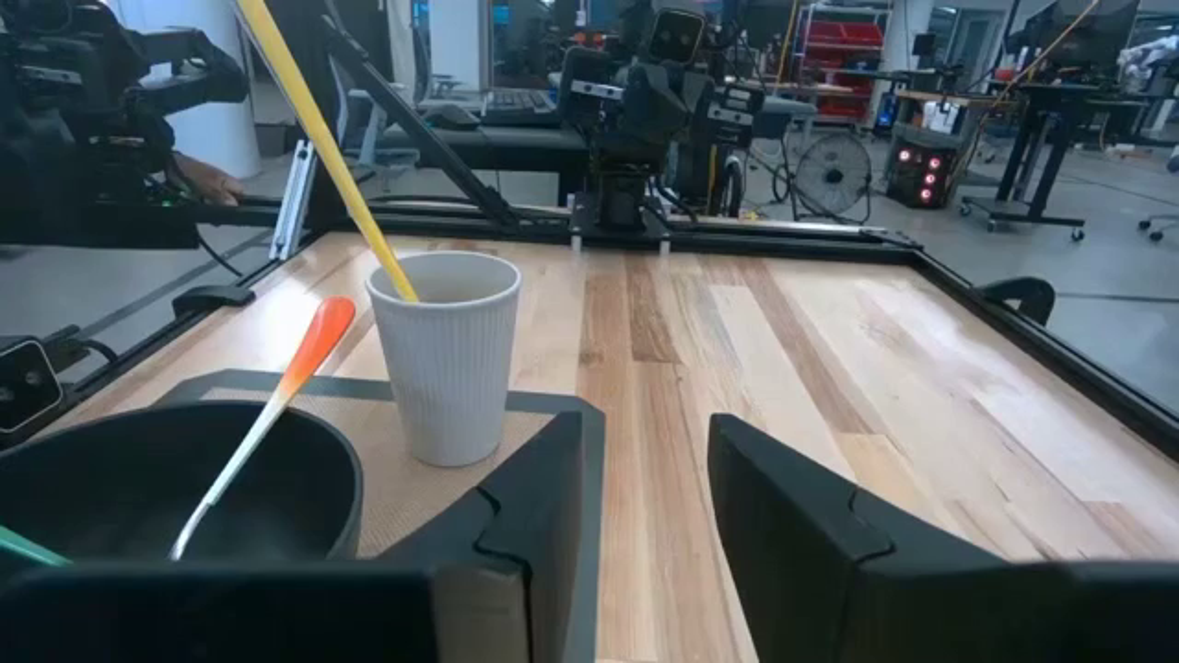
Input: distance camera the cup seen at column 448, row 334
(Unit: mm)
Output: 293
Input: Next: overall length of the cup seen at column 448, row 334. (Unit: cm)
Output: 12.4
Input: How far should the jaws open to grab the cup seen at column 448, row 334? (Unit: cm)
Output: 6.4
